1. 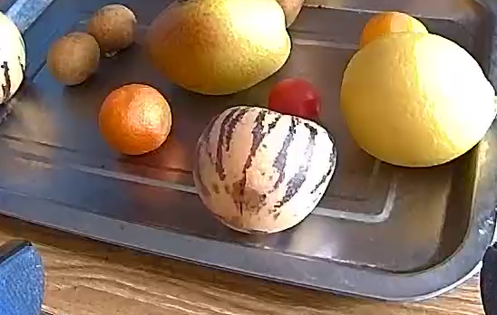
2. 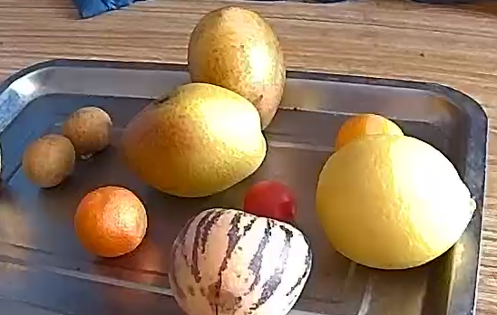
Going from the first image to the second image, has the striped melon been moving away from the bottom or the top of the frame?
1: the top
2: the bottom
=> 1
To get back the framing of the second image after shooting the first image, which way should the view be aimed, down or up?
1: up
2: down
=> 1
